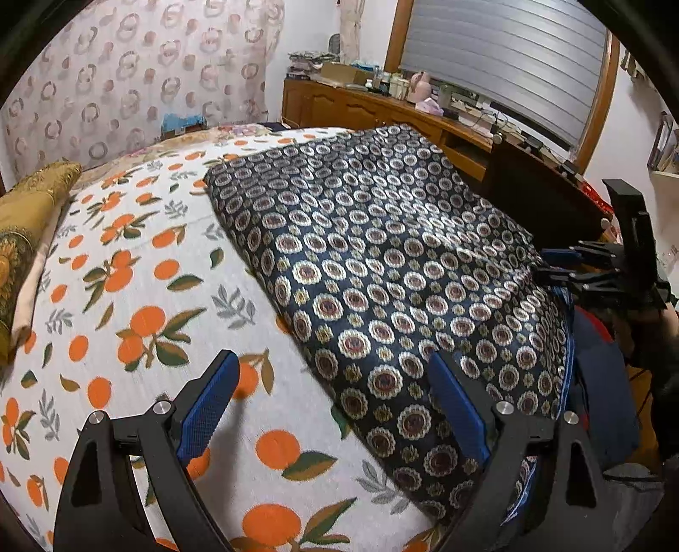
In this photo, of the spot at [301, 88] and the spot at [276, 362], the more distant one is the spot at [301, 88].
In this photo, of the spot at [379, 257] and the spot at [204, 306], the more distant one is the spot at [379, 257].
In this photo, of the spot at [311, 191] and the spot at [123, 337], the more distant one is the spot at [311, 191].
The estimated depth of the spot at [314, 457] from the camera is 10 cm.
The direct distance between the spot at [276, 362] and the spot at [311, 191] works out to 14 cm.
